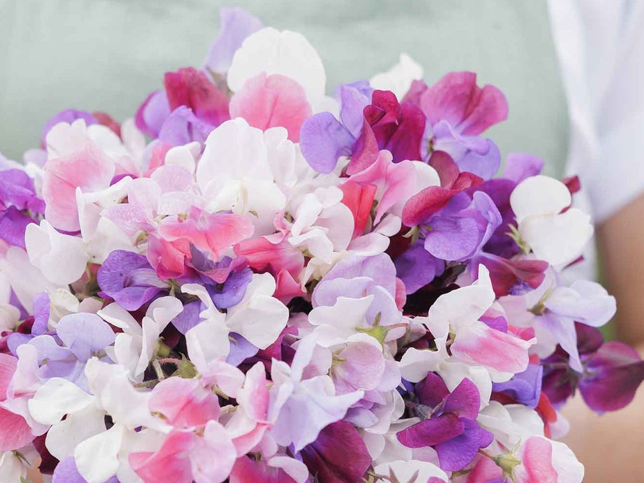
<question>Measure longest side of the white sweet pea flower at column 474, row 331.
A. 21 mm
B. 35 mm</question>
<answer>B.</answer>
<question>distance from camera to the white sweet pea flower at column 474, row 331?
A. 315 mm
B. 513 mm</question>
<answer>B.</answer>
<question>Who's farther from the camera here, the purple sweet pea flower at column 597, row 372 or the bouquet of sweet pea flowers at column 250, row 351?
A. the bouquet of sweet pea flowers
B. the purple sweet pea flower</question>
<answer>B.</answer>
<question>distance the purple sweet pea flower at column 597, row 372 and the bouquet of sweet pea flowers at column 250, row 351
A. 89 mm
B. 159 mm</question>
<answer>B.</answer>
